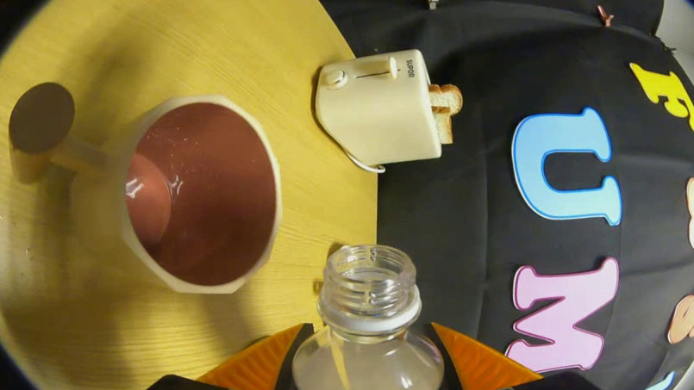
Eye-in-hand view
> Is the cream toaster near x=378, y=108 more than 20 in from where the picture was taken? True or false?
False
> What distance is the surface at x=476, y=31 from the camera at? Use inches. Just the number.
28.1
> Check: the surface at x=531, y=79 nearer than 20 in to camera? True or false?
False
